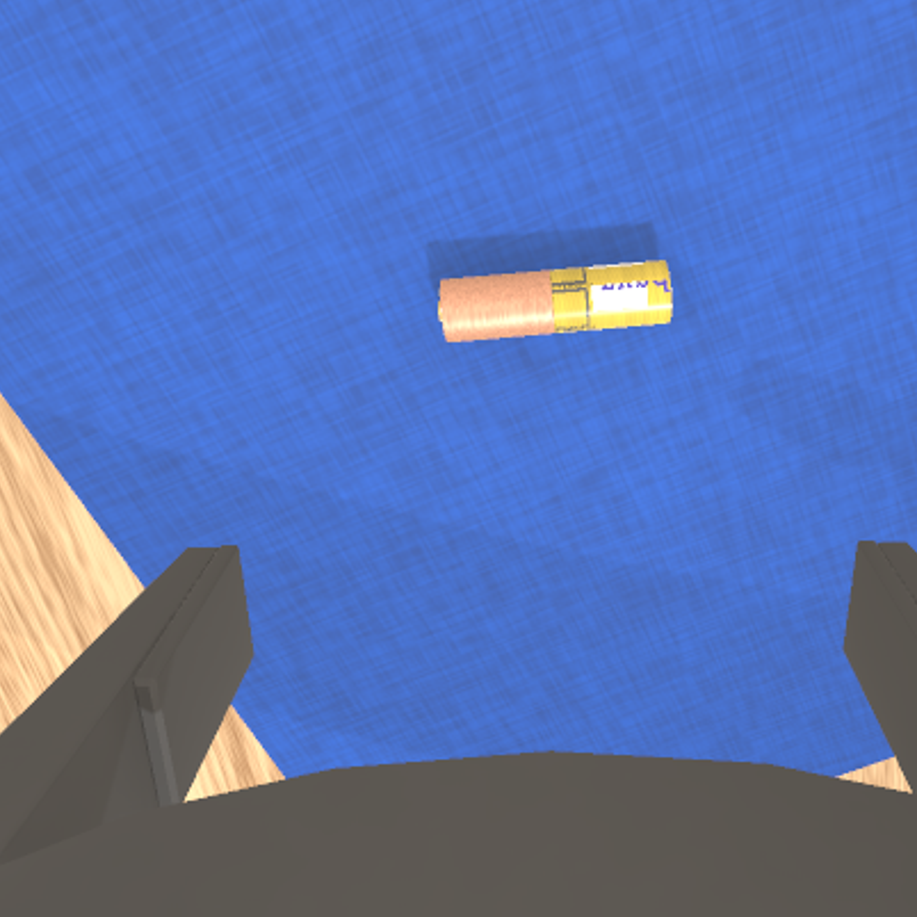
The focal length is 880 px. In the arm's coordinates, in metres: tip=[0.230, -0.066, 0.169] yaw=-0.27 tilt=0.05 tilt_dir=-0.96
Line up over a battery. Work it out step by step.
Battery: at (555, 302)
Going straight down, the gripper lands at: (528, 253)
Offset right in the image ~ 0.008 m
Offset up in the image ~ -0.009 m
Image right, in the arm's axes = (cos(yaw), sin(yaw)) = (cos(-0.27), sin(-0.27)) = (0.964, -0.267)
Image up, in the arm's axes = (-sin(yaw), cos(yaw)) = (0.267, 0.964)
Move = offset right * image right + offset up * image up = 0.008 * (0.964, -0.267) + (-0.009) * (0.267, 0.964) = (0.005, -0.011) m
New position = tip + move = (0.230, -0.066) + (0.005, -0.011) = (0.235, -0.077) m
Length of the move = sqrt(0.005**2 + (-0.011)**2) = 0.012 m
Lined up before moving (within 0.02 m)? 0.012 < 0.02, so yes
